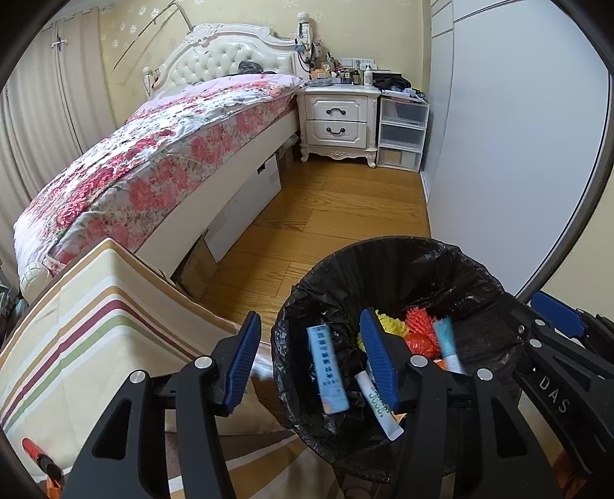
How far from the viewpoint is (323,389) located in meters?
0.186

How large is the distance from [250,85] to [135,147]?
0.844 meters

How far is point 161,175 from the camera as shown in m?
0.561

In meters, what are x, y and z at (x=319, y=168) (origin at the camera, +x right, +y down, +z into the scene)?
(0.061, -0.622, 1.557)

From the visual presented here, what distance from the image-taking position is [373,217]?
1.180m

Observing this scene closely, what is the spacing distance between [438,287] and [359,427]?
0.209m

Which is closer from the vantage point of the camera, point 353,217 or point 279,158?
point 353,217

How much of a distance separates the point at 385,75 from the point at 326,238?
121.5 centimetres

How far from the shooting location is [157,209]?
580 mm

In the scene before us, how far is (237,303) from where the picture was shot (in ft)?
2.929

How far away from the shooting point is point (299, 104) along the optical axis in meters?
1.319

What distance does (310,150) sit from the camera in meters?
1.559

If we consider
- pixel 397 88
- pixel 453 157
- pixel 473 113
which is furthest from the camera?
pixel 397 88

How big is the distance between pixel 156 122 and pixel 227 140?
1.342 ft

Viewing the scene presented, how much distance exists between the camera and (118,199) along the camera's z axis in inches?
17.10

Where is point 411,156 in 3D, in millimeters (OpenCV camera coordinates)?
(706, -707, 1421)

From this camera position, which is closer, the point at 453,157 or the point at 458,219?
the point at 458,219

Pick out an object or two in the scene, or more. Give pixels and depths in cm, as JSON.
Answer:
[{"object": "black-lined trash bin", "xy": [476, 268], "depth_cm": 24.3}, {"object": "blurred teal sachet", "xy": [447, 343], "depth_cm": 26.1}, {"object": "pale blue sachet", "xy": [326, 368], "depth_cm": 19.9}]
